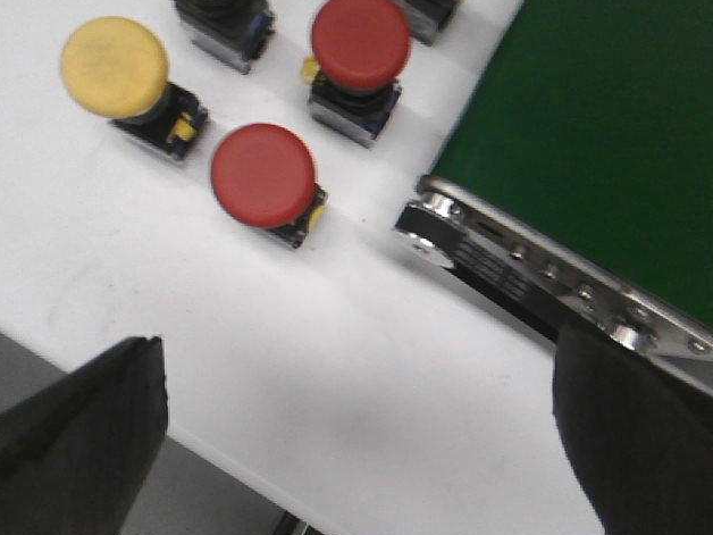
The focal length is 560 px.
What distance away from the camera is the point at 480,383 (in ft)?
0.882

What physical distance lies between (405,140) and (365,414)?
0.442ft

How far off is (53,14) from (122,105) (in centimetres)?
12.3

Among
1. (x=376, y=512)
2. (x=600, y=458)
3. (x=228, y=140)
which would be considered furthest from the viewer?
(x=376, y=512)

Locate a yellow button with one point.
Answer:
[114,67]

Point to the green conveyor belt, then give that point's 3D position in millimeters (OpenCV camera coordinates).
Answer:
[598,133], at (92, -51, 210)

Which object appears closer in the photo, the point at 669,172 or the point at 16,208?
the point at 669,172

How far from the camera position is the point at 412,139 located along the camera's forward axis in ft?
0.911

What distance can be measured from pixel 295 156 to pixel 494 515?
0.613 ft

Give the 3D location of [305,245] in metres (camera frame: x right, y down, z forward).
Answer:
(-0.025, -0.011, 0.271)

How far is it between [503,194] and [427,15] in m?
0.108

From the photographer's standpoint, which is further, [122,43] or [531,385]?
[531,385]

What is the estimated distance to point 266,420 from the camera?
10.31 inches

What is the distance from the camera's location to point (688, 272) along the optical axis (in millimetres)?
207

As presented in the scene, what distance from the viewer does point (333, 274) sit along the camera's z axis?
270mm

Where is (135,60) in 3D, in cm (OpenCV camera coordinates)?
(-8.0, -7.5, 20.0)

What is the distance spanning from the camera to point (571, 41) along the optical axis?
21.4cm

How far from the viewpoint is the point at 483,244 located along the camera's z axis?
0.225 metres

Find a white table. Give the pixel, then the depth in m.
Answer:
(337, 358), 0.266 m

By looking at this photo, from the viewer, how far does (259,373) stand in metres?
0.264
